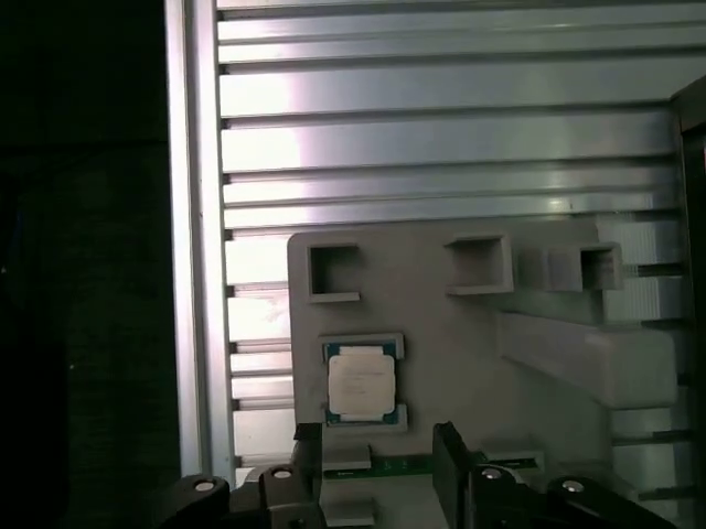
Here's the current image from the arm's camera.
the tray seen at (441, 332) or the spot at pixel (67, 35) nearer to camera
the tray seen at (441, 332)
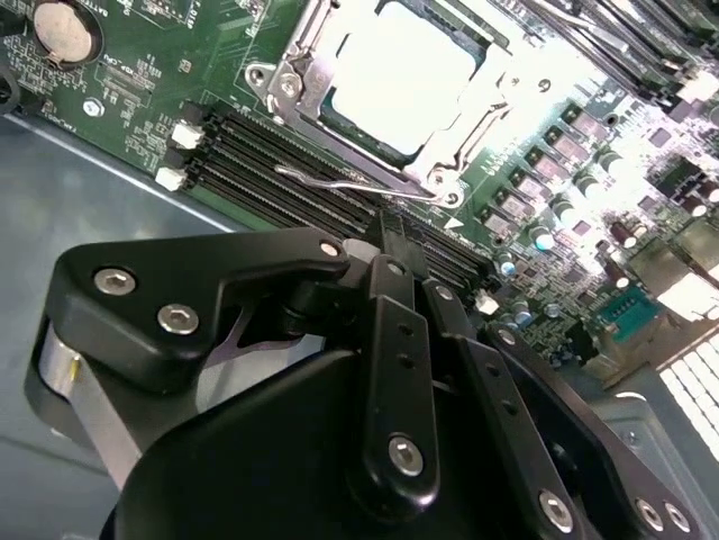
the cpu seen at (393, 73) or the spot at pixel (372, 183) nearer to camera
the cpu seen at (393, 73)
